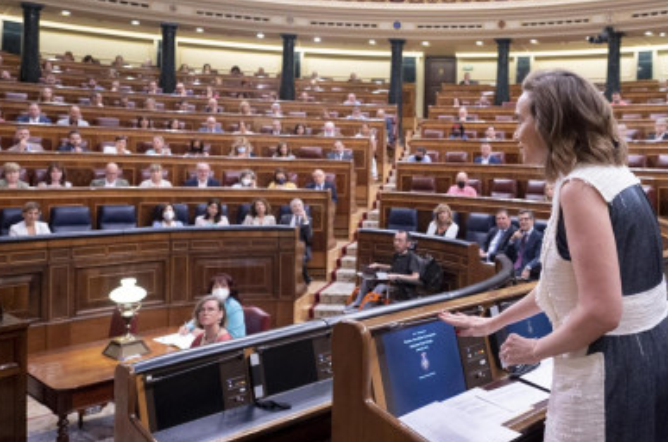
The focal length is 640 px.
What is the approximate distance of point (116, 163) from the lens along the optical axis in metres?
6.91

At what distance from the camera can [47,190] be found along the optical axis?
220 inches

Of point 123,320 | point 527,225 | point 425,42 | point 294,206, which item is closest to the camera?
point 123,320

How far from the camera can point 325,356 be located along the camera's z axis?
7.73ft

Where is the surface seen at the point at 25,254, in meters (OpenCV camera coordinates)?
(-2.11, 0.23, 4.54)

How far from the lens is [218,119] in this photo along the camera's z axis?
9529mm

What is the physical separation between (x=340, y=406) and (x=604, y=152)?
706 mm

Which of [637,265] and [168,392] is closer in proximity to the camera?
[637,265]

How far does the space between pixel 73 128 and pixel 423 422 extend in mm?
7150

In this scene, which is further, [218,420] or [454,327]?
[218,420]

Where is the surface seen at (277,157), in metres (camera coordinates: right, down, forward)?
(-0.68, -0.76, 7.86)

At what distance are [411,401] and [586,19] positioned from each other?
480 inches

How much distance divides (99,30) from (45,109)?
7.04m

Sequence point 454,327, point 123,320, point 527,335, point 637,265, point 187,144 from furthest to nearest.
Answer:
point 187,144, point 123,320, point 527,335, point 454,327, point 637,265

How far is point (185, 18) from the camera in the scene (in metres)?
12.6

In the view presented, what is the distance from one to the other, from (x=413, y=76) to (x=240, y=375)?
14542 mm

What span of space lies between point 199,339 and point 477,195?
4525 mm

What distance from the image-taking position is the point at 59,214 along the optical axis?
18.3 ft

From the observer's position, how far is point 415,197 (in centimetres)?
720

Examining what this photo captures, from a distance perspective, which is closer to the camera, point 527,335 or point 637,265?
point 637,265

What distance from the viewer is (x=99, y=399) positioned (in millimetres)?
3007

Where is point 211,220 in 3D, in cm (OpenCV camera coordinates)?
(-114, -1, 607)

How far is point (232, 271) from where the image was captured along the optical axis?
563 cm
